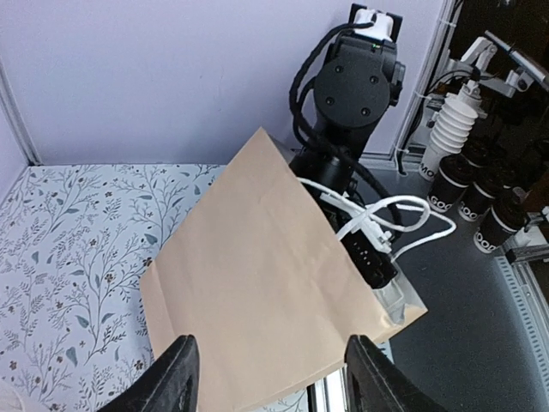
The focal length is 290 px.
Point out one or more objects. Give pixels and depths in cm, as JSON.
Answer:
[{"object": "bag", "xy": [266, 292], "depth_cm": 21.6}]

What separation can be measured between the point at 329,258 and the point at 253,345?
0.303 feet

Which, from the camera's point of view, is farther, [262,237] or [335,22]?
[335,22]

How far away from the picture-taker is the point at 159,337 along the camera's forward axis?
1.004 ft

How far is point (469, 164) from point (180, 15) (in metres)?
0.682

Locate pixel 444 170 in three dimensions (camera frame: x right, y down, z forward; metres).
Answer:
(0.369, -0.067, 0.549)

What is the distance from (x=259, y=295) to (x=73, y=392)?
353mm

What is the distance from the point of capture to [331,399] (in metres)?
0.336

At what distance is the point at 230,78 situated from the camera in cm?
57.2

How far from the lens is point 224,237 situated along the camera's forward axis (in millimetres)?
269

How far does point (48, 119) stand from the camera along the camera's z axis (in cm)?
57.9

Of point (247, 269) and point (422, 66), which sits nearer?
point (247, 269)

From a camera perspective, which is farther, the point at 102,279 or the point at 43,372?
the point at 102,279

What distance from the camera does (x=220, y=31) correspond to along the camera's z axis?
497 mm

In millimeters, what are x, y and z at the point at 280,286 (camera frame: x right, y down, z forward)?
(7, 62, 209)

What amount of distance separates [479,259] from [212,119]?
67.3 cm

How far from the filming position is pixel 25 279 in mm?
399

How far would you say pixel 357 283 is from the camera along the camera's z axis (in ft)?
0.560
